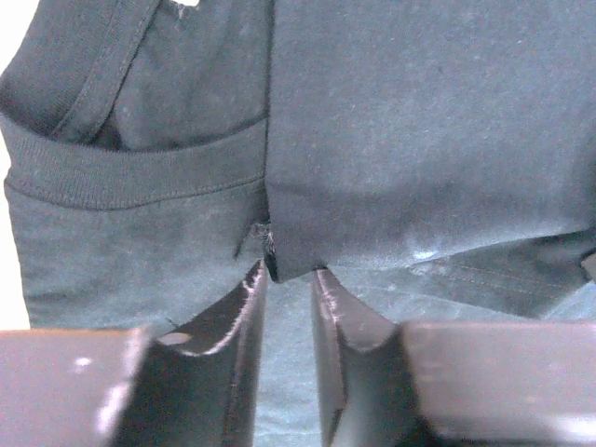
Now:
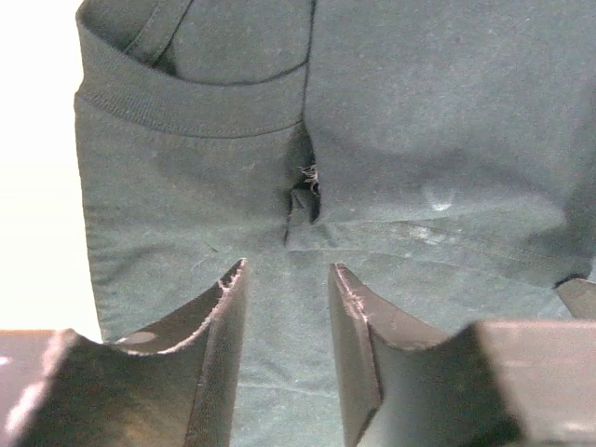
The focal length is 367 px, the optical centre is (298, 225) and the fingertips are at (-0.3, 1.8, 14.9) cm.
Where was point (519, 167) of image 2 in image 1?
[520, 198]
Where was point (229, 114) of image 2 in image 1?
[183, 175]
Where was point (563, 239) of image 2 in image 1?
[574, 266]
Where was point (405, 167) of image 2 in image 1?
[384, 210]
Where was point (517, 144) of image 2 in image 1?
[515, 173]
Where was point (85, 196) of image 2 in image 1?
[25, 284]
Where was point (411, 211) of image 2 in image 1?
[388, 262]
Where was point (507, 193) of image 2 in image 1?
[506, 232]
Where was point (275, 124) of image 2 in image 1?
[235, 177]
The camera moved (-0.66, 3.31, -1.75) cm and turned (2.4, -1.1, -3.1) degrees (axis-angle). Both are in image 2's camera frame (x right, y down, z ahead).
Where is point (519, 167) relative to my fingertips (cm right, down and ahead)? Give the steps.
Same point in image 1: (520, 198)
Lens distortion: small
With the camera's turn undone = (520, 198) rotated by (-2.4, 1.1, 3.1) degrees = (530, 226)
Disparity in y = 226 - 167 = 59 px
Pixels from centre = 226 - 225 = 1 px
Depth = (focal length * move down - pixels from centre * move ahead) / disparity = (367 * 3.31 - 1 * (-1.75)) / 59 = (1214.77 - (-1.75)) / 59 = 1216.52 / 59 = 20.6 cm
Right of the camera ~ 12.6 cm
Down from the camera ~ -3.3 cm
Offset = (right, down, depth) - fingertips = (12.6, -3.3, 20.6) - (-0.3, 1.8, 14.9) = (12.9, -5.1, 5.7) cm
Would the fingertips close on that exact spot? no
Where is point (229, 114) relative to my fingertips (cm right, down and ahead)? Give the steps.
Same point in image 1: (183, 175)
Lens distortion: small
With the camera's turn undone = (183, 175) rotated by (-2.4, 1.1, 3.1) degrees = (194, 185)
Disparity in y = 185 - 114 = 71 px
Pixels from centre = 185 - 225 = -40 px
Depth = (focal length * move down - pixels from centre * move ahead) / disparity = (367 * 3.31 - (-40) * (-1.75)) / 71 = (1214.77 - 70) / 71 = 1144.77 / 71 = 16.1 cm
Right of the camera = (x - centre x) * depth / focal length = (229 - 298) * 16.1 / 367 = -3.0 cm
Down from the camera = (y - centre y) * depth / focal length = (114 - 225) * 16.1 / 367 = -4.9 cm
Offset = (right, down, depth) - fingertips = (-3.0, -4.9, 16.1) - (-0.3, 1.8, 14.9) = (-2.7, -6.7, 1.2) cm
Would the fingertips close on that exact spot? no
